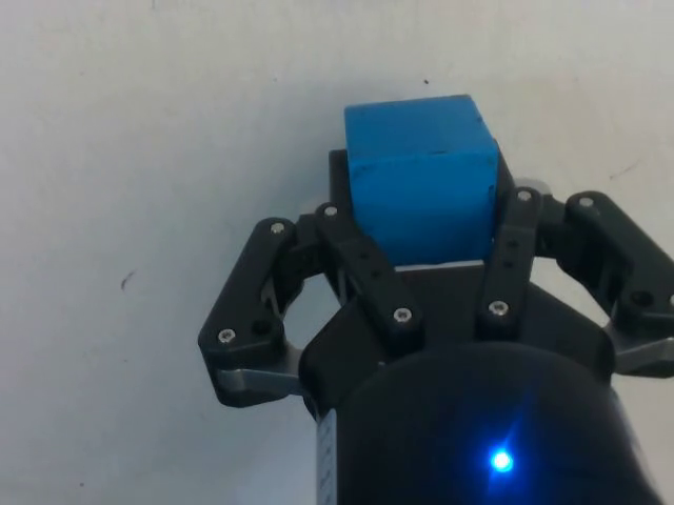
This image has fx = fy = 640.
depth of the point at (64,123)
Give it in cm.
34.1 cm
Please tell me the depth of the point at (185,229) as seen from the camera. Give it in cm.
37.9 cm
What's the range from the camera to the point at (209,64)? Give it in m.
0.323 m
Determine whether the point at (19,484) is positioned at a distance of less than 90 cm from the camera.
yep
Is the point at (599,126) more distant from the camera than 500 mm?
nope
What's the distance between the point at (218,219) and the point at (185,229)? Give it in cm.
2.1 cm
